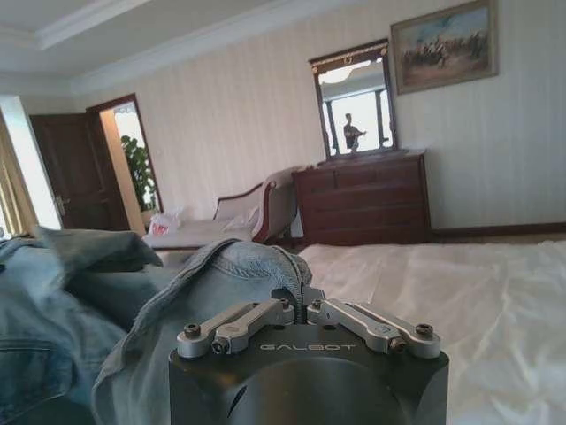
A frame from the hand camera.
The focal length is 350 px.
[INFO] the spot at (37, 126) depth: 414.6 cm
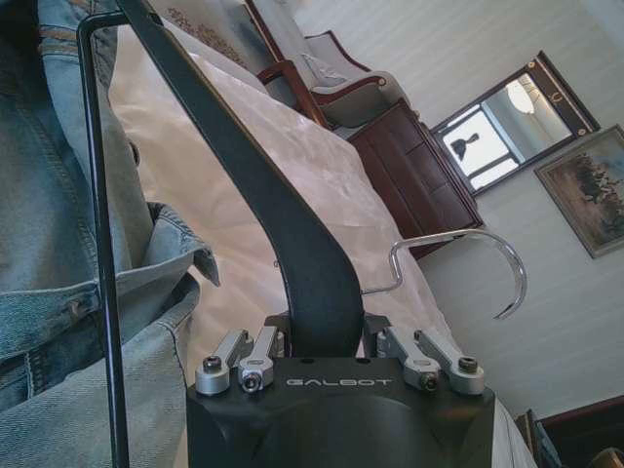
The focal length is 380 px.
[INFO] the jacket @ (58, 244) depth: 36.2 cm
